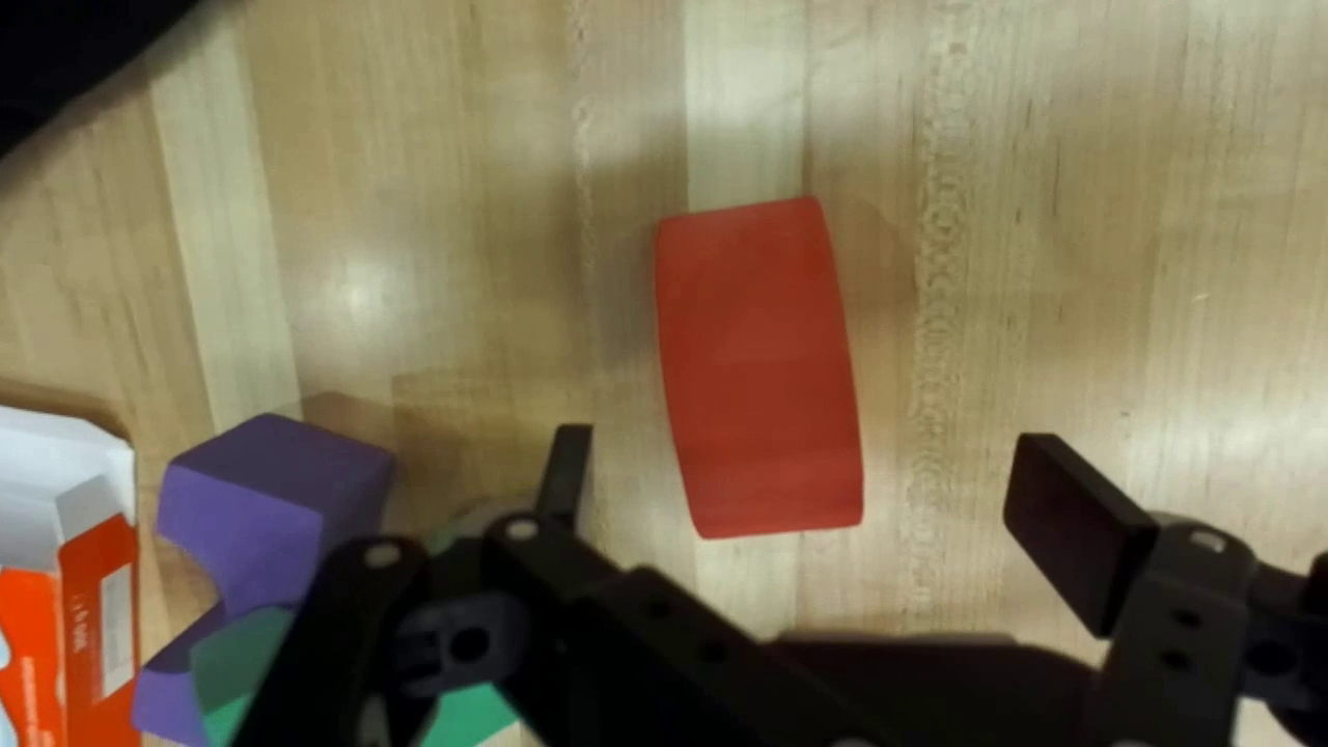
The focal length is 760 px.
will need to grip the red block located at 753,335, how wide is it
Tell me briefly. Measured across, the red block located at 753,335 comes to 3.6 cm.
